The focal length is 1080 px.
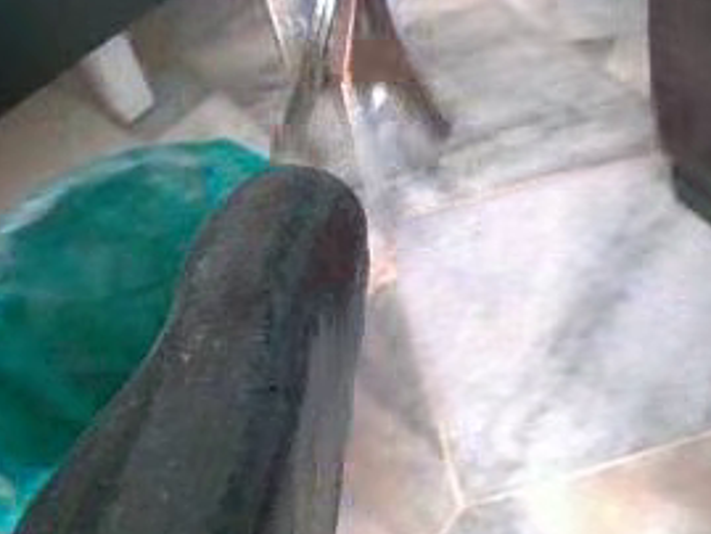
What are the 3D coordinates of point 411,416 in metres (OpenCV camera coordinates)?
(0.048, 0.125, 0.895)

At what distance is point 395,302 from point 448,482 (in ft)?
0.553

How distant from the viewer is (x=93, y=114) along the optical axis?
105.4 cm

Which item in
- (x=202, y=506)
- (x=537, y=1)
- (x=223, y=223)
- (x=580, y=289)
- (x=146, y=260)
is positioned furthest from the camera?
(x=537, y=1)

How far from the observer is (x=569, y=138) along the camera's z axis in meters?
0.998

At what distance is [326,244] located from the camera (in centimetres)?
9.0

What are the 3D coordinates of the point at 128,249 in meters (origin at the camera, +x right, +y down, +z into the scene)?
(-0.161, -0.013, 0.783)

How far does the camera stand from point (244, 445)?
0.065 metres

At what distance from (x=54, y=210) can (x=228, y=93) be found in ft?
1.161

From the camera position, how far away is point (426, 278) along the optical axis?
951 millimetres

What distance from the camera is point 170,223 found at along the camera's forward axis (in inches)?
30.36

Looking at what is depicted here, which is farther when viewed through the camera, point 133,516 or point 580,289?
point 580,289

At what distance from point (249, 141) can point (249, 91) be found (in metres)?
0.060

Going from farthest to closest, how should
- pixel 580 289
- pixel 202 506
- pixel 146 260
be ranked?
pixel 580 289 > pixel 146 260 > pixel 202 506

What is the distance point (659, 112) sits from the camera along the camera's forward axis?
0.844 m

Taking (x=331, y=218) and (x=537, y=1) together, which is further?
(x=537, y=1)

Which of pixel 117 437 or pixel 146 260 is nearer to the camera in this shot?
pixel 117 437

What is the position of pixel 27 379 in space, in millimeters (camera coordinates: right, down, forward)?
(-217, 74, 742)

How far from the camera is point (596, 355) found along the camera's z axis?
0.895 meters

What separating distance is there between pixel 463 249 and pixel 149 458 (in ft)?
2.956

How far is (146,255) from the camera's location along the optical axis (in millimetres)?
787

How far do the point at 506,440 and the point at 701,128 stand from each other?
0.300 meters

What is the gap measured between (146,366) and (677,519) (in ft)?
2.690
